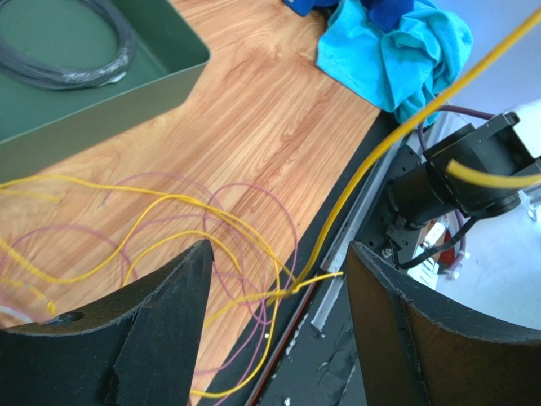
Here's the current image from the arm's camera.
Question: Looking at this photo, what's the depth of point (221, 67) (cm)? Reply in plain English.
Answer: The depth of point (221, 67) is 39 centimeters.

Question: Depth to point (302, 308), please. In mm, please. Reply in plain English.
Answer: In this image, the depth of point (302, 308) is roughly 326 millimeters.

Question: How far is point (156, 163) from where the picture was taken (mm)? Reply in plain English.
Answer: Point (156, 163) appears at a camera distance of 306 millimeters.

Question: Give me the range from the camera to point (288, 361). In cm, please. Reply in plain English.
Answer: From the viewpoint of this photo, point (288, 361) is 29 centimeters away.

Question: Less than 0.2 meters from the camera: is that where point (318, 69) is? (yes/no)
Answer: No.

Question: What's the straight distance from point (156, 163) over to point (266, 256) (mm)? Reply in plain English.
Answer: The Euclidean distance from point (156, 163) to point (266, 256) measures 122 millimeters.

